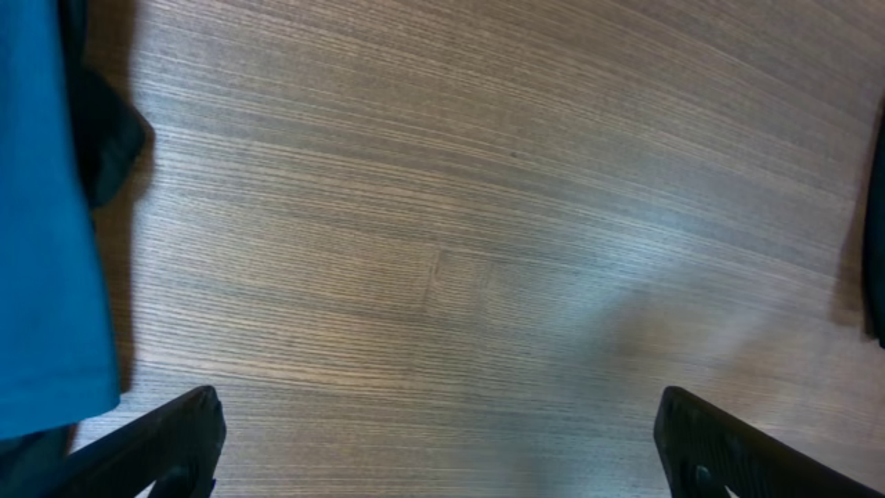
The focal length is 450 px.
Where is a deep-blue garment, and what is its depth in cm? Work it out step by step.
Location: (60, 385)
Opposite edges: (59, 44), (59, 425)
Size in the image = 425 - 44 = 381 px
Actual size ≈ 18.0 cm
Depth = focal length * actual size / size in the image = 450 * 18.0 / 381 = 21.3 cm
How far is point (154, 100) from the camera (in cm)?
23.2
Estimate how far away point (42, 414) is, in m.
0.219
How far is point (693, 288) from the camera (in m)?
0.346
